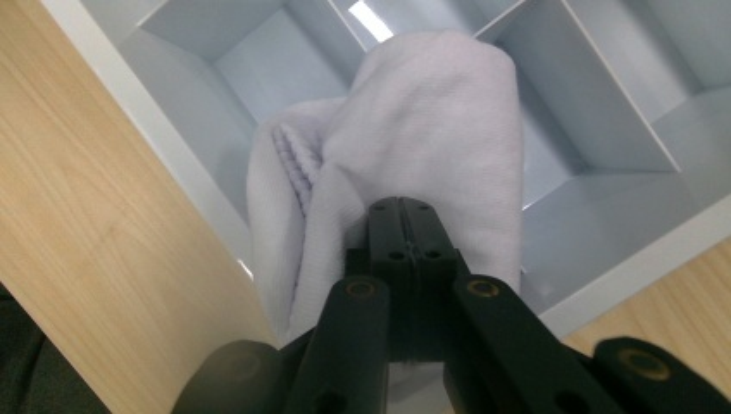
**Question:** Which is farther from the spot the photo was taken from, the bunched white cloth @ [414, 130] or the surface at [152, 392]?
**Answer:** the surface at [152, 392]

**Question:** How far away from the viewer does the surface at [524, 57] sit?
**Answer:** 15.9 cm

**Question:** Find the real distance, not the image one, between the bunched white cloth @ [414, 130] and the surface at [152, 392].
**Answer:** 20.9 cm

**Question:** I need the actual distance from the surface at [250, 332] to the surface at [524, 57], not the on-screen one.
**Answer:** 18.7 cm

**Question:** Looking at this photo, what's the depth of the surface at [624, 295]?
**Answer:** 10.1 cm

**Question:** Guess how far the surface at [647, 318] is from the lens.
**Answer:** 18.6 cm

